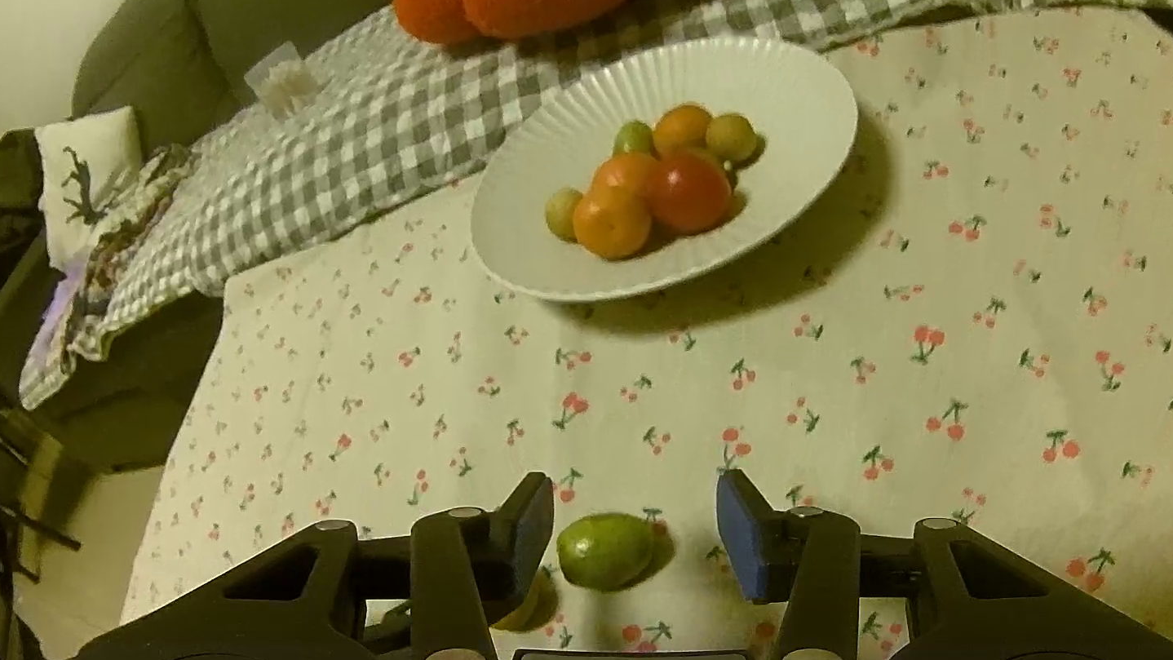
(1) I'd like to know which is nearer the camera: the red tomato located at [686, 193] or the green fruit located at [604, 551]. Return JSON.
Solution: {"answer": "green fruit"}
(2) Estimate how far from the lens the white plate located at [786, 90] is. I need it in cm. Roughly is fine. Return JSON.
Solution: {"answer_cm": 31}
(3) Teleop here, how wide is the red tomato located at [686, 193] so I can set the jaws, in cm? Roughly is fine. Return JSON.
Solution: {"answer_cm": 4}
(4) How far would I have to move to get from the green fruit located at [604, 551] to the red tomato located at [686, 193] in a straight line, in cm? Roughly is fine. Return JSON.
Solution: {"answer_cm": 16}
